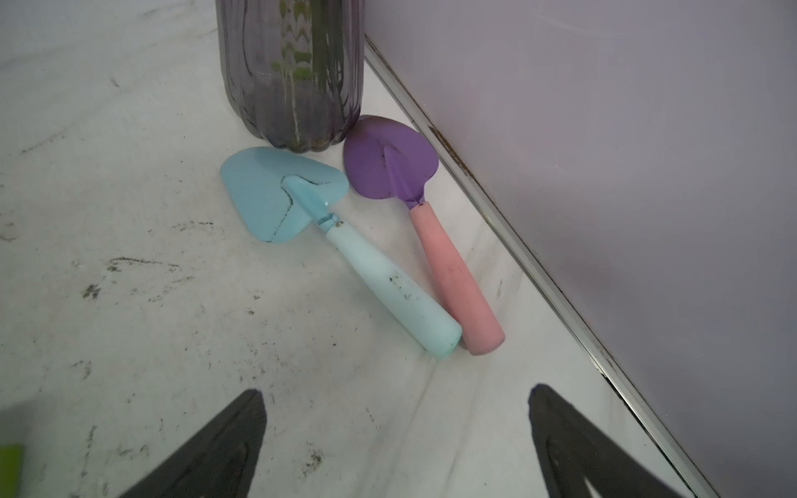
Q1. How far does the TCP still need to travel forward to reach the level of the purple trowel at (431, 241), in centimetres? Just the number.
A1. 11.1

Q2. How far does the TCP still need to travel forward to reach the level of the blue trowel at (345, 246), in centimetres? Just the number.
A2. 9.4

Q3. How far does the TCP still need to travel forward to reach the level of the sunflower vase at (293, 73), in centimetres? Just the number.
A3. 17.5

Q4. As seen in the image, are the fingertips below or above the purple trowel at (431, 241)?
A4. below

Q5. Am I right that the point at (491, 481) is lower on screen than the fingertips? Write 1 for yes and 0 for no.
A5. 1

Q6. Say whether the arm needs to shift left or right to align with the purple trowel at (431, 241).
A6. right

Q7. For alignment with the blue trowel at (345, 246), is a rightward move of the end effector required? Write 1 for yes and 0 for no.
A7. 0

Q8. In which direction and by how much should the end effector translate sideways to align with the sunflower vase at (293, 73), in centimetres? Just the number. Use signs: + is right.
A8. -7.6

